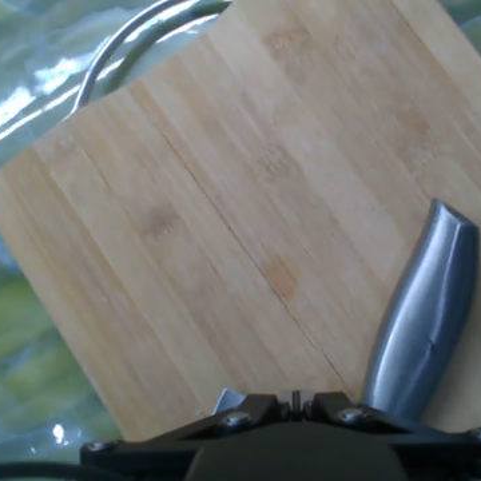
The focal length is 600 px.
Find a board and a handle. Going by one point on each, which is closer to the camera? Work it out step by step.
Board: at (209, 213), depth ~ 29.7 cm
Handle: at (433, 293), depth ~ 25.0 cm
Depths: 25.0 < 29.7
Closer to the camera: handle
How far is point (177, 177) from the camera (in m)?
0.30
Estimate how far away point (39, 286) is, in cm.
31.1
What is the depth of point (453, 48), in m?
0.28
